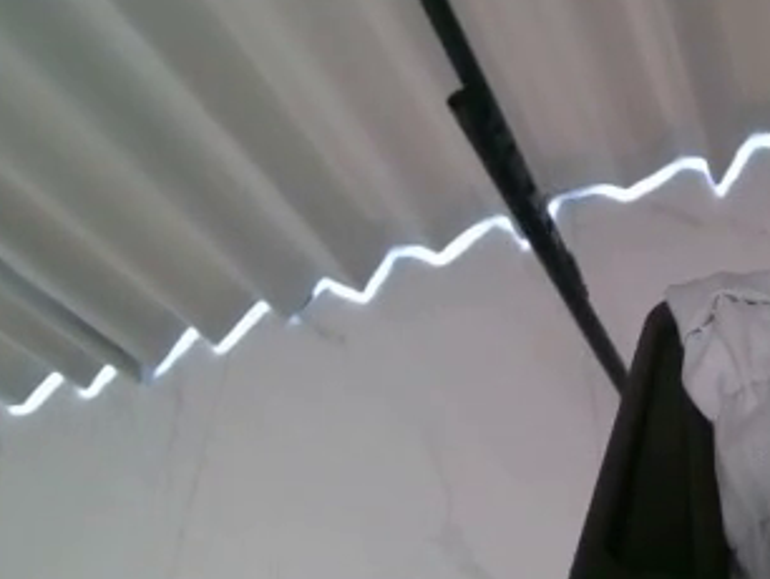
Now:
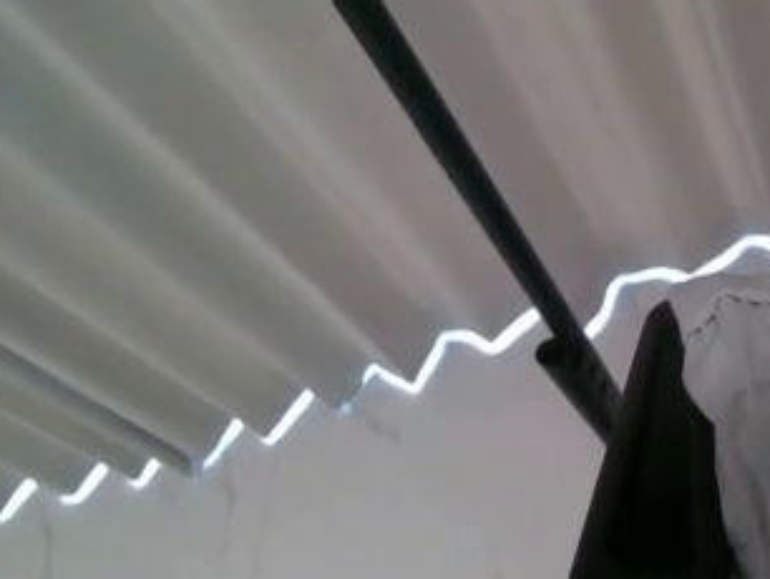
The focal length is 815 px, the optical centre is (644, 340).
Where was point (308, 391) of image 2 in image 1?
[262, 302]
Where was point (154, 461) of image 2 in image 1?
[109, 368]
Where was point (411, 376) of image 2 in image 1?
[361, 287]
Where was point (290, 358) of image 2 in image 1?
[248, 269]
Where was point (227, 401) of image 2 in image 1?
[184, 309]
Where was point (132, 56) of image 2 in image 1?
out of view
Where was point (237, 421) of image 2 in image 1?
[192, 330]
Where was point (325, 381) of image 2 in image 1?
[279, 292]
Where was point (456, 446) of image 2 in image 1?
[402, 348]
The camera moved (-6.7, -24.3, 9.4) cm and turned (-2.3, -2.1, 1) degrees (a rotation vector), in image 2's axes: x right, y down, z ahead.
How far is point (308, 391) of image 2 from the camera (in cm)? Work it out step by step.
Same point in image 1: (262, 302)
Lens distortion: small
With the camera's turn undone = (262, 302) rotated by (2.3, 2.1, -1) degrees = (296, 276)
Disparity in y = 276 - 391 = -115 px
Pixels from centre = 276 - 340 = -64 px
Depth = (focal length * move down - pixels from centre * move ahead) / disparity = (815 * (-24.3) - (-64) * 9.4) / (-115) = (-19804.5 - (-601.6)) / (-115) = -19202.9 / (-115) = 167.0 cm
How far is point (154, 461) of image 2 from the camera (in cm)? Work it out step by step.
Same point in image 1: (109, 368)
Lens distortion: too large to triangulate
Depth by eye ~ 175.1 cm
